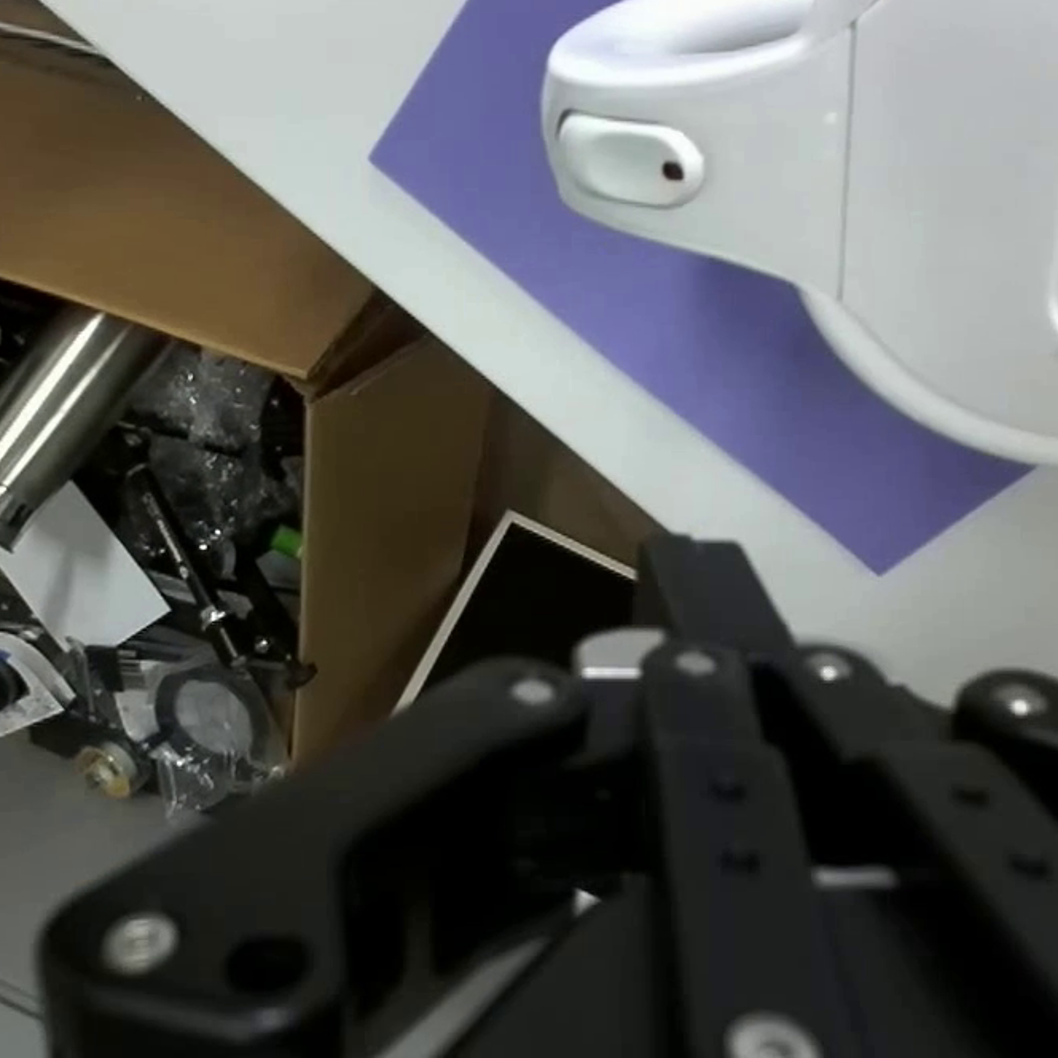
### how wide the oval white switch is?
Best guess: 0.6 in.

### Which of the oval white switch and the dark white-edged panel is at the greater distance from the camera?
Probably the dark white-edged panel.

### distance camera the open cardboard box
About 42.9 in.

